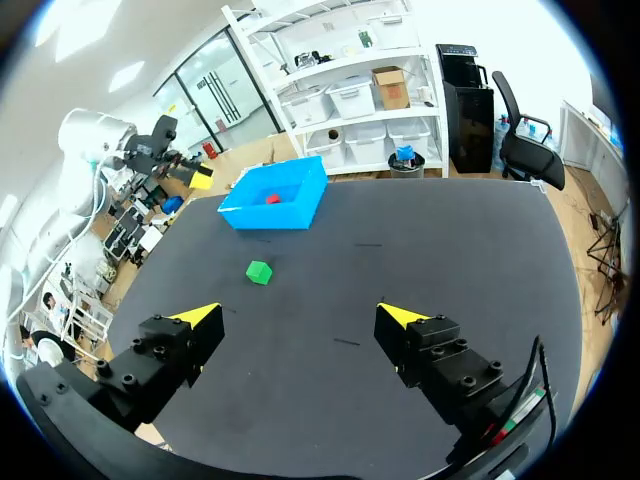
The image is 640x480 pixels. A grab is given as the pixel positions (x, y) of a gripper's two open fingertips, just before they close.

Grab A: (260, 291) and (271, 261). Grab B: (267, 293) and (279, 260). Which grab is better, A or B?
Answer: A

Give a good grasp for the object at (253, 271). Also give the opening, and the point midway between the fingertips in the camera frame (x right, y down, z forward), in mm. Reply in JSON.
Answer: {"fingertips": [[253, 289], [269, 262]], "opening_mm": 60, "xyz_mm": [-85, 75, 372]}

